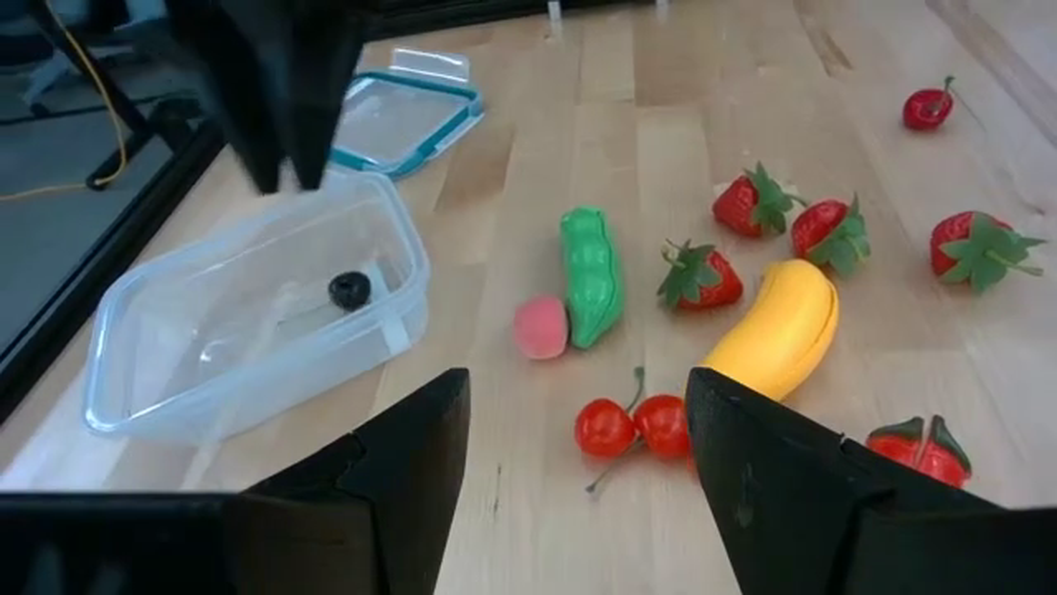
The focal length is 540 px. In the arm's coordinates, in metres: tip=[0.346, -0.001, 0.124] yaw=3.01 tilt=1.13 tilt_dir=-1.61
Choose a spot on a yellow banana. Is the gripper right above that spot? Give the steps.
Yellow banana: pixel (772, 347)
Spot straight below the gripper: (624, 588)
Offset right in the picture ≈ 0.072 m
Offset up in the picture ≈ 0.078 m
Picture right, in the arm's axes = (cos(yaw), sin(yaw)) = (cos(3.01), sin(3.01)) = (-0.991, 0.131)
Picture up, in the arm's axes = (-sin(yaw), cos(yaw)) = (-0.131, -0.991)
Move = offset right × picture right + offset up × picture up = 0.072 × (-0.991, 0.131) + 0.078 × (-0.131, -0.991) = (-0.082, -0.068) m
Goal = tip + move = (0.346, -0.001) + (-0.082, -0.068) = (0.264, -0.069) m
Distance to move = √((-0.082)² + (-0.068)²) = 0.107 m
Lined up (within 0.02 m)? 0.107 ≥ 0.02, so no
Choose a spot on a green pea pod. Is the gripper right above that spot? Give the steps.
Green pea pod: pixel (592, 273)
Spot straight below the gripper: (624, 588)
Offset right in the picture ≈ 0.001 m
Offset up in the picture ≈ 0.137 m
Picture right, in the arm's axes = (cos(yaw), sin(yaw)) = (cos(3.01), sin(3.01)) = (-0.991, 0.131)
Picture up, in the arm's axes = (-sin(yaw), cos(yaw)) = (-0.131, -0.991)
Move = offset right × picture right + offset up × picture up = 0.001 × (-0.991, 0.131) + 0.137 × (-0.131, -0.991) = (-0.019, -0.136) m
Goal = tip + move = (0.346, -0.001) + (-0.019, -0.136) = (0.327, -0.137) m
Distance to move = √((-0.019)² + (-0.136)²) = 0.137 m
Lined up (within 0.02 m)? 0.137 ≥ 0.02, so no
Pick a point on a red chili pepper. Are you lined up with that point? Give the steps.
Red chili pepper: pixel (933, 455)
Spot straight below the gripper: (624, 588)
Offset right in the picture ≈ 0.110 m
Offset up in the picture ≈ 0.026 m
Picture right, in the arm's axes = (cos(yaw), sin(yaw)) = (cos(3.01), sin(3.01)) = (-0.991, 0.131)
Picture up, in the arm's axes = (-sin(yaw), cos(yaw)) = (-0.131, -0.991)
Move = offset right × picture right + offset up × picture up = 0.110 × (-0.991, 0.131) + 0.026 × (-0.131, -0.991) = (-0.112, -0.011) m
Goal = tip + move = (0.346, -0.001) + (-0.112, -0.011) = (0.234, -0.012) m
Distance to move = √((-0.112)² + (-0.011)²) = 0.113 m
Lined up (within 0.02 m)? 0.113 ≥ 0.02, so no
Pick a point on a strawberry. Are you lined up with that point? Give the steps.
Strawberry: pixel (978, 247)
Spot straight below the gripper: (624, 588)
Offset right in the picture ≈ 0.175 m
Offset up in the picture ≈ 0.123 m
Picture right, in the arm's axes = (cos(yaw), sin(yaw)) = (cos(3.01), sin(3.01)) = (-0.991, 0.131)
Picture up, in the arm's axes = (-sin(yaw), cos(yaw)) = (-0.131, -0.991)
Move = offset right × picture right + offset up × picture up = 0.175 × (-0.991, 0.131) + 0.123 × (-0.131, -0.991) = (-0.190, -0.099) m
Goal = tip + move = (0.346, -0.001) + (-0.190, -0.099) = (0.156, -0.100) m
Distance to move = √((-0.190)² + (-0.099)²) = 0.214 m
Lined up (within 0.02 m)? 0.214 ≥ 0.02, so no
